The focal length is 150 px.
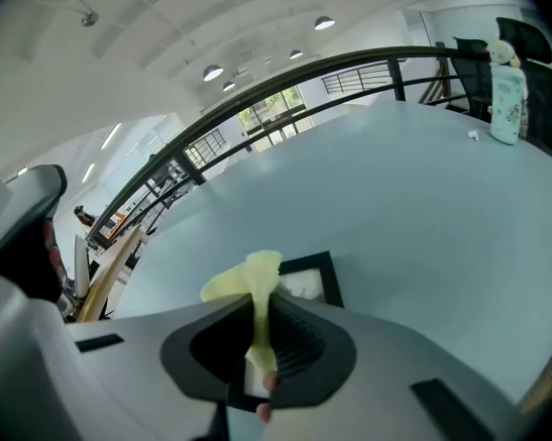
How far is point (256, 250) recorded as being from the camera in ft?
0.76

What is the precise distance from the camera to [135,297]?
26.7 cm

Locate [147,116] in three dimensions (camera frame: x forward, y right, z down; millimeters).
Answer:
(2276, -2891, -2397)

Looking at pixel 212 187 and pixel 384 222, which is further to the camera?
pixel 212 187

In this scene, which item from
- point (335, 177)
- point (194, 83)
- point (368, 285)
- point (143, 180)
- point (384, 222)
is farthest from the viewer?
point (194, 83)

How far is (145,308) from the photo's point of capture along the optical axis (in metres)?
0.23

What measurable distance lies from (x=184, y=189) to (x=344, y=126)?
3717mm

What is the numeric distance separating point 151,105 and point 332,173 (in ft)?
15.25

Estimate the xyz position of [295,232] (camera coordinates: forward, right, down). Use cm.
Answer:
(22.6, 2.9, 1.8)

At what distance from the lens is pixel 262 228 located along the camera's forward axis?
0.863 feet

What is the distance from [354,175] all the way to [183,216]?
21.03 inches

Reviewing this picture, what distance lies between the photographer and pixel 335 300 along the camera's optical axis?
0.13m

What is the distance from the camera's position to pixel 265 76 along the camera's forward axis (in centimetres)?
466.8

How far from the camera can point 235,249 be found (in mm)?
251

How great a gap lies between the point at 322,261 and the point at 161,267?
14.70 inches

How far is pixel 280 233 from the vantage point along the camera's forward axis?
0.24 meters

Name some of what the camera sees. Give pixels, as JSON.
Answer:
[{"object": "cloth", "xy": [259, 267]}]

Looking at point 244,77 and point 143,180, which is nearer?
point 143,180
